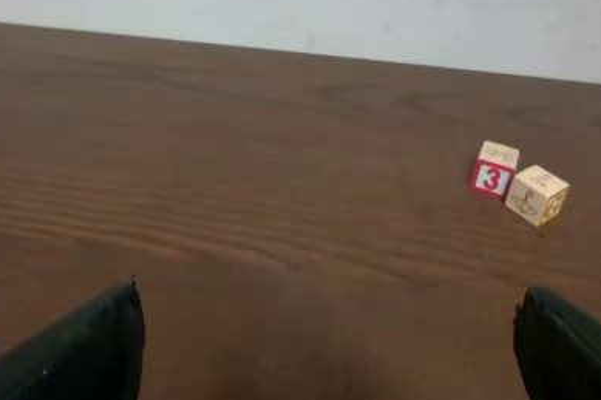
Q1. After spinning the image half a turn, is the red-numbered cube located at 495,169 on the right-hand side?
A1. No.

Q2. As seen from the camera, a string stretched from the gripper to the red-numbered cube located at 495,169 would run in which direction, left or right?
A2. Right.

